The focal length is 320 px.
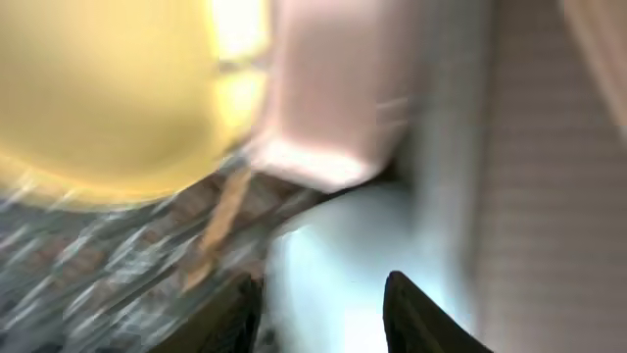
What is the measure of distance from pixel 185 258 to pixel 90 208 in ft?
0.312

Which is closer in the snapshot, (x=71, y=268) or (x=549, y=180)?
(x=549, y=180)

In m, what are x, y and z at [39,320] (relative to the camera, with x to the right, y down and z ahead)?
(-0.267, 0.138, 0.304)

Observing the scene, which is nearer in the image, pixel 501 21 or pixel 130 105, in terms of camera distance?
pixel 130 105

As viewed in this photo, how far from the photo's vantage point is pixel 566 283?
235 mm

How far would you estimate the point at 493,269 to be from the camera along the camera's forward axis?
24.2 centimetres

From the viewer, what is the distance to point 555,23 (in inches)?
8.35

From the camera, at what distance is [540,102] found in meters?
0.221

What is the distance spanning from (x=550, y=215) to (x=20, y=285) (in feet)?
1.533

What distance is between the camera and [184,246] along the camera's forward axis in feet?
0.885

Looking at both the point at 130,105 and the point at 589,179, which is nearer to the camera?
the point at 130,105

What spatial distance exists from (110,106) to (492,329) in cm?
30.8

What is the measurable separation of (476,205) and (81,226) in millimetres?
333

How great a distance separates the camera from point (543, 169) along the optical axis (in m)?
0.227

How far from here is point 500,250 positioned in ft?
0.784

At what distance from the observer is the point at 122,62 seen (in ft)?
0.589

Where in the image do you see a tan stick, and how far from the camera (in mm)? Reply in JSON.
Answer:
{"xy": [220, 230], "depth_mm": 262}

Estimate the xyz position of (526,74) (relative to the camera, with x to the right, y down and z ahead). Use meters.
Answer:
(0.146, -0.072, 0.219)
